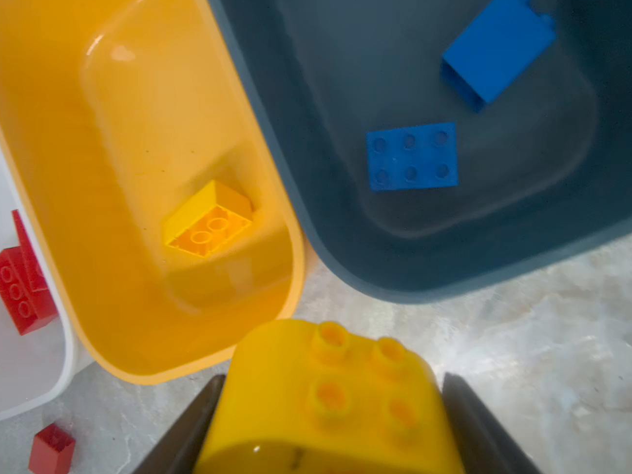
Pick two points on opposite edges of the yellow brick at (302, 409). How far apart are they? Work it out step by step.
Actual size ≈ 5.2 cm
Endpoints: (217, 409), (444, 409)
Size in pixels = 444 - 217 = 227 px
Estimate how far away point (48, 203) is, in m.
0.210
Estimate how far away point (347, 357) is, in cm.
8.1
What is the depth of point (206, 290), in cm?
24.8
